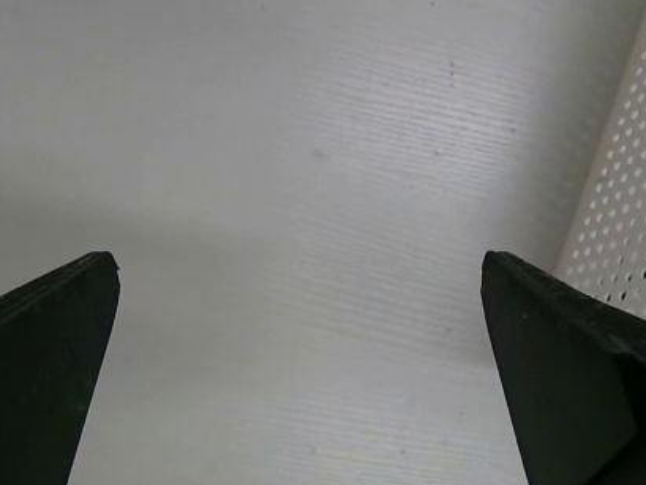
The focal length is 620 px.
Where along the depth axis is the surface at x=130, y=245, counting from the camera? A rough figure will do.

30 centimeters

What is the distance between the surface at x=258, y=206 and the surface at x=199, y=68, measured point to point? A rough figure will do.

7 centimeters

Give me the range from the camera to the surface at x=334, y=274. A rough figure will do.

32 centimeters

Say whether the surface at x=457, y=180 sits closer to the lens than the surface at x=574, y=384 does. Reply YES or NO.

NO

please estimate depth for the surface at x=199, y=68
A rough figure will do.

29 centimeters

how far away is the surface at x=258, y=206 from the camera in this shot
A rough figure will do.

31 centimeters

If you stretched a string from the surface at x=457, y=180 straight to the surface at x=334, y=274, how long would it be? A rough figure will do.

8 centimeters

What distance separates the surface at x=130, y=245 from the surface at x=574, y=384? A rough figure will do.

24 centimeters

